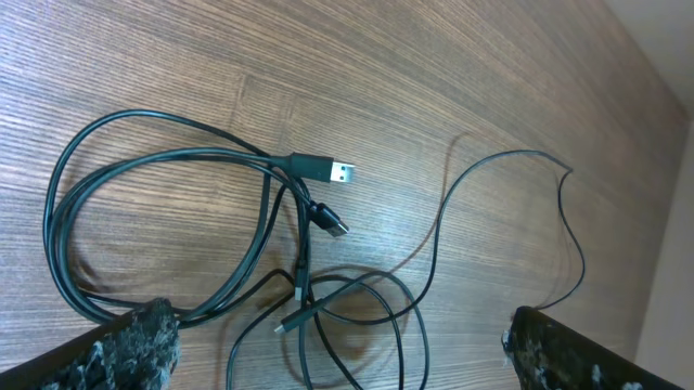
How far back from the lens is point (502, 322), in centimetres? Its depth is about 44.0 centimetres.
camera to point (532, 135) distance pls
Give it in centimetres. It's about 42.5 centimetres away.
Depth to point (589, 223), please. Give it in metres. 0.543 metres from the camera.
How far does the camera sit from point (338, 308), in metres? 0.296 metres.
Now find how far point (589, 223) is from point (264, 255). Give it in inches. 20.6 inches or so.
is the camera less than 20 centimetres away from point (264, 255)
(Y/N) N
